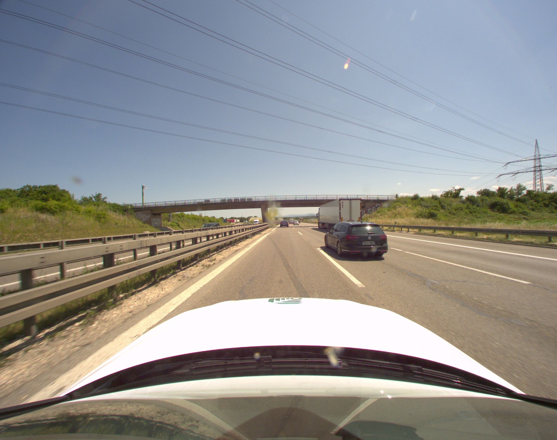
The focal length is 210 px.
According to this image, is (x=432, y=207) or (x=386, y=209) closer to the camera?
(x=432, y=207)

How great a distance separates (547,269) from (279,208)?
47119 millimetres

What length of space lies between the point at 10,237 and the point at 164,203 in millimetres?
27519

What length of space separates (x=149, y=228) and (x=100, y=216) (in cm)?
1135

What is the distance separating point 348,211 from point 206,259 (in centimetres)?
1797

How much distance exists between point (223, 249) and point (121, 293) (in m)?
7.44

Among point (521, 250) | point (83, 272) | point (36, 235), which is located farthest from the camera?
point (36, 235)

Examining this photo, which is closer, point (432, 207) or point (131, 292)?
point (131, 292)

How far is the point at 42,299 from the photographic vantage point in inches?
104

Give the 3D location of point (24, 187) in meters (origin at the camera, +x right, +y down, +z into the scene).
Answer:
(-67.81, -8.12, 54.86)

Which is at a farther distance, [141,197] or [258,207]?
[141,197]

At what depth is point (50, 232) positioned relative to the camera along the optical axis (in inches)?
1036

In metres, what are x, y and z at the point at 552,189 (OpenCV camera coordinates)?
(78.79, -8.47, 60.83)

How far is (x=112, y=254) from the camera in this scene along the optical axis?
13.0 ft

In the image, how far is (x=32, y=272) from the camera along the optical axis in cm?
285

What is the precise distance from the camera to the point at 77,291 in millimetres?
3146

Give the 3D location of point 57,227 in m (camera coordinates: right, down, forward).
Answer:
(-30.40, 1.12, 28.20)

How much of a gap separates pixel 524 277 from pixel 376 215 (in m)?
40.7

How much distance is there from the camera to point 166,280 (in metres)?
5.69

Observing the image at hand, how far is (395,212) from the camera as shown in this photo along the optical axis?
4019cm

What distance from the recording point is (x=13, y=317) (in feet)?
7.69

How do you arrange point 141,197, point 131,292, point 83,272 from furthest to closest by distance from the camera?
point 141,197
point 83,272
point 131,292

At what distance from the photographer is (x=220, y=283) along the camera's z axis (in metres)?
5.34
